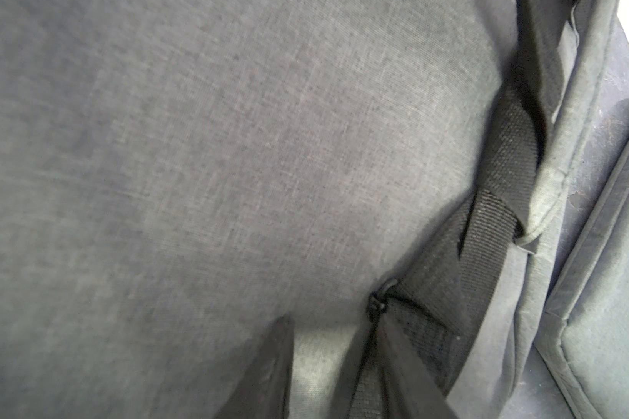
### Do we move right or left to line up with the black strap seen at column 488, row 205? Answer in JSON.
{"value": "right"}

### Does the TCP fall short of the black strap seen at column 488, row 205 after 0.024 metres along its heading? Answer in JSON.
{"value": true}

